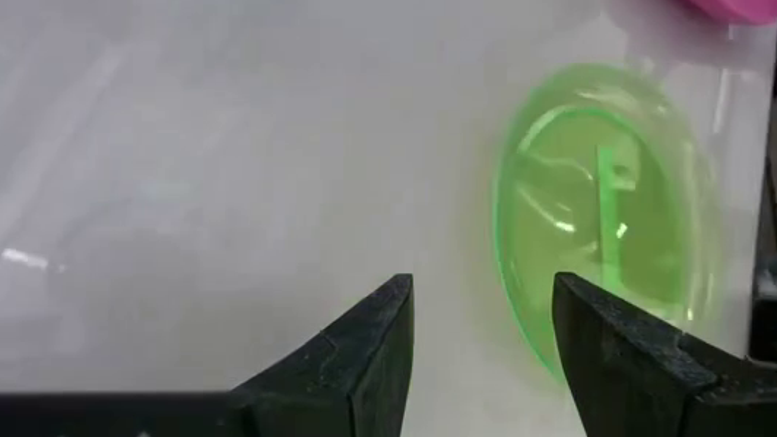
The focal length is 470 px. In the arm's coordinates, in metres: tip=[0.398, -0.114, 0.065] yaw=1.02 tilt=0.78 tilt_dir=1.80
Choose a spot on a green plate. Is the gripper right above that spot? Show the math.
Green plate: at (611, 217)
Spot straight below the gripper: (357, 295)
Error right in the image: about 0.133 m
Error up in the image: about 0.038 m
Image right, in the arm's axes = (cos(yaw), sin(yaw)) = (cos(1.02), sin(1.02)) = (0.523, 0.852)
Image up, in the arm's axes = (-sin(yaw), cos(yaw)) = (-0.852, 0.523)
Move = error right * image right + error up * image up = 0.133 * (0.523, 0.852) + 0.038 * (-0.852, 0.523) = (0.037, 0.133) m
Target = tip + move = (0.398, -0.114) + (0.037, 0.133) = (0.435, 0.019) m
Distance to move = sqrt(0.037^2 + 0.133^2) = 0.138 m
Lined up (within 0.02 m)? 0.138 >= 0.02, so no
